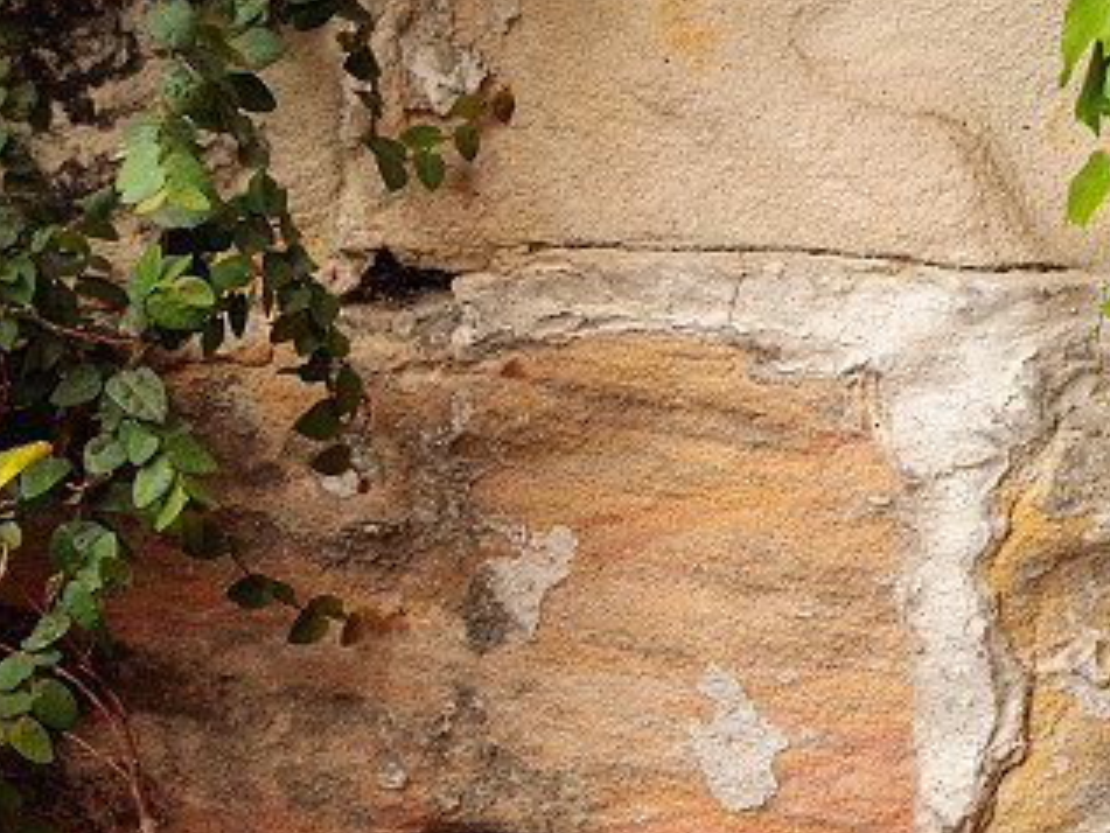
1. how far away is point (x=390, y=330) from the camera in this shot
roughly 1.39 m
2. Estimate the true distance between point (x=828, y=145) and the reddish brown stone at (x=533, y=628).
roughly 0.26 m
3. So how far away from us is the reddish brown stone at (x=533, y=628) in this picture?
roughly 1.38 m
4. Camera-to-point (x=649, y=512) range?
roughly 1.37 m
5. What's the distance from my viewpoint to point (x=432, y=68)?
roughly 1.37 m
6. distance camera point (x=828, y=145)
roughly 1.37 m
